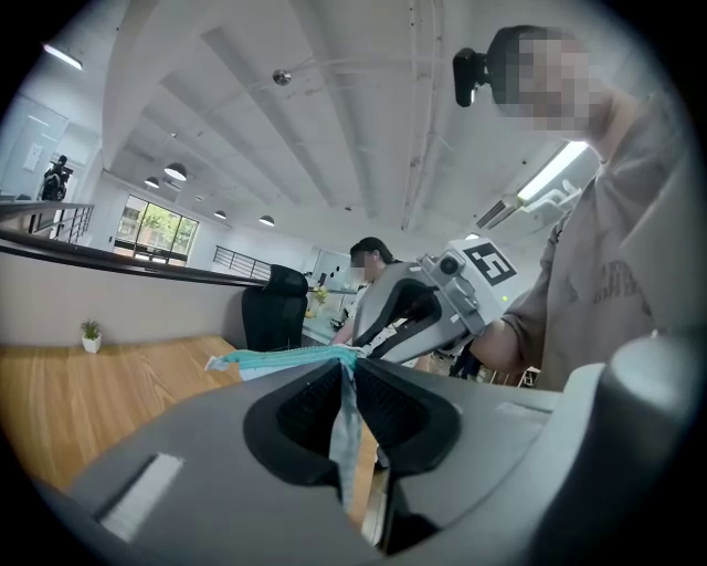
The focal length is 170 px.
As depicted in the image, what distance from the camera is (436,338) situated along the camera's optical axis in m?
0.13

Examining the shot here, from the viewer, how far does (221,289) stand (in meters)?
0.65

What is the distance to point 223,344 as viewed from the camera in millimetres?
605

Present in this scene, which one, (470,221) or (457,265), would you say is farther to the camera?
(470,221)

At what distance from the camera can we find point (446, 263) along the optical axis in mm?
159

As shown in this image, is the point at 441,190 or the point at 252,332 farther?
the point at 441,190

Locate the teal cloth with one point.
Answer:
[276, 358]

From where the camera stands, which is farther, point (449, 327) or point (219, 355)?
point (219, 355)

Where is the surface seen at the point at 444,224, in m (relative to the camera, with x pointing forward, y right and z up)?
(3.955, 2.526, 1.511)

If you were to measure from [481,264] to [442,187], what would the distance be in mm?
3599

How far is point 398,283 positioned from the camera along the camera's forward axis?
0.15m

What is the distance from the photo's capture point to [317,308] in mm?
1631

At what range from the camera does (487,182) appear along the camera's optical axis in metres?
2.07

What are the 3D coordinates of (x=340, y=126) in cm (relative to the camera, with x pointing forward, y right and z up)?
(206.6, -13.6, 245.3)

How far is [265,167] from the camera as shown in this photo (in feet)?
12.11

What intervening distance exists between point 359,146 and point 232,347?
11.561 ft

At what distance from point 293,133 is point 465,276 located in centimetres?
408.3

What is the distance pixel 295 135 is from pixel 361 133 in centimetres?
145.0
